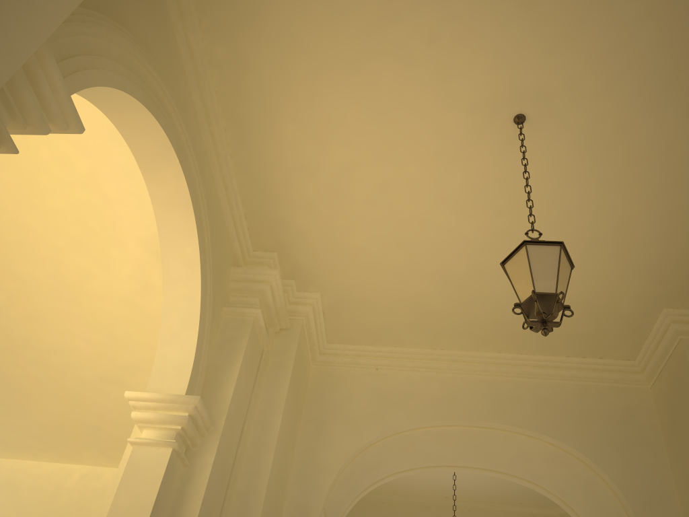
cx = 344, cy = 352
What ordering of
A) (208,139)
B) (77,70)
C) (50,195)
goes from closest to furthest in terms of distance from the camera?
(77,70) → (208,139) → (50,195)

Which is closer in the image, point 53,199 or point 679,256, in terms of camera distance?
point 679,256

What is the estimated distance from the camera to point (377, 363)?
26.3ft

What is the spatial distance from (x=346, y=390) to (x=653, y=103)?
15.3ft

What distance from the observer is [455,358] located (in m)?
7.92

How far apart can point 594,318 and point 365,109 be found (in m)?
3.79

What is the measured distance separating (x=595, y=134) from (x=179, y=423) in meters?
4.51

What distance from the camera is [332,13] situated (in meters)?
4.78

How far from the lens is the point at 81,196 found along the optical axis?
6.72 metres

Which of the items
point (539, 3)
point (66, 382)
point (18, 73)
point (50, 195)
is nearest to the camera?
point (18, 73)

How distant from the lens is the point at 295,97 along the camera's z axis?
5.38 metres

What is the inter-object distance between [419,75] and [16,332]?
7165 millimetres

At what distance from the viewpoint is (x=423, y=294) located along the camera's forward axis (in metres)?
7.17

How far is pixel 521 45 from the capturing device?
4.80 m

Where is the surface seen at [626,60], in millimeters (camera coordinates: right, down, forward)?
(2295, -2376, 4792)

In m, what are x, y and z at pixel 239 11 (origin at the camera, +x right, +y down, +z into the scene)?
(-0.87, -2.81, 4.85)

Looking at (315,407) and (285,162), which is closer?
(285,162)

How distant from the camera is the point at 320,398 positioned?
7.83 meters

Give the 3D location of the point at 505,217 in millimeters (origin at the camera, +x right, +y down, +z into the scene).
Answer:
(1680, -1405, 6144)

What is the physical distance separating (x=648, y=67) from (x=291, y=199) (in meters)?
3.46

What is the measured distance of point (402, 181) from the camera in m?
5.95

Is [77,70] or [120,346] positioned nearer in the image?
[77,70]

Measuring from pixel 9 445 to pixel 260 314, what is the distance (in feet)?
28.6
